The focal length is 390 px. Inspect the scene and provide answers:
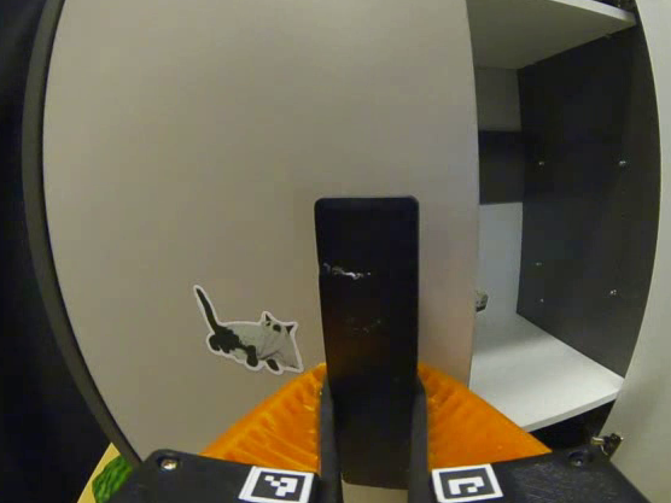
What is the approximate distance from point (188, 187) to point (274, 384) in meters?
0.118

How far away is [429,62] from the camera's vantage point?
4.93 inches

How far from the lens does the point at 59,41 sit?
0.159 metres

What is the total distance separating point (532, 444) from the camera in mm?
83

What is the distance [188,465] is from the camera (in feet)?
0.251

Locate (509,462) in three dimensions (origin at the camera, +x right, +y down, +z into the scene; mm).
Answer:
(38, 58, 71)

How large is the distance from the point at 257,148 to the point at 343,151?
0.118 ft

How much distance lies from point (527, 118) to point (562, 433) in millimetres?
512

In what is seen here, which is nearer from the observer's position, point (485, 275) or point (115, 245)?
point (115, 245)

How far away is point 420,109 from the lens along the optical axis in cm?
13.1

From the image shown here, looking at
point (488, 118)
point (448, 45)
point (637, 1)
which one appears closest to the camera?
point (448, 45)

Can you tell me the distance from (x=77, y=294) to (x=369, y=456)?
19.7cm

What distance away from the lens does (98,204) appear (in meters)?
0.180

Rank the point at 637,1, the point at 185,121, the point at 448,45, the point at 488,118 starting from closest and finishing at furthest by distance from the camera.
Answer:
the point at 448,45
the point at 185,121
the point at 637,1
the point at 488,118

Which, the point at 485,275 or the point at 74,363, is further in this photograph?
the point at 485,275

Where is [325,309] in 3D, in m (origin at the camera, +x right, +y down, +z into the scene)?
(-0.003, 0.020, 0.114)

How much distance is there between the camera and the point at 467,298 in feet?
0.479

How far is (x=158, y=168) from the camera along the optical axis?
0.165 metres

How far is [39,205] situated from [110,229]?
66 millimetres

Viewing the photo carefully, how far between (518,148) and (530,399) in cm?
39.8

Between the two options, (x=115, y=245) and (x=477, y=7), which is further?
(x=477, y=7)

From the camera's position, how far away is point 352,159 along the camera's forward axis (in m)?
0.142

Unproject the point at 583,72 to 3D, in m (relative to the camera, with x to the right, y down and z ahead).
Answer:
(0.286, -0.225, 0.331)
